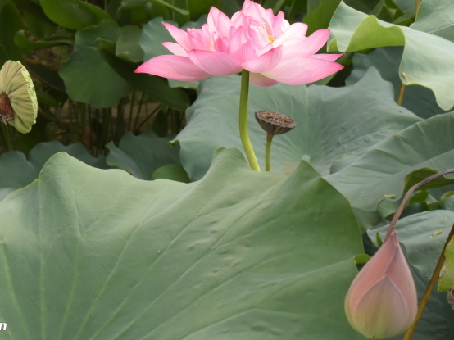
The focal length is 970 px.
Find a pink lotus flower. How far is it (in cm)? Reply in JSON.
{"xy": [246, 49], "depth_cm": 100.3}
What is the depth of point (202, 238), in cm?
102.0
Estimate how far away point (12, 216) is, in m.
1.09
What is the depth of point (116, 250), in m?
1.03
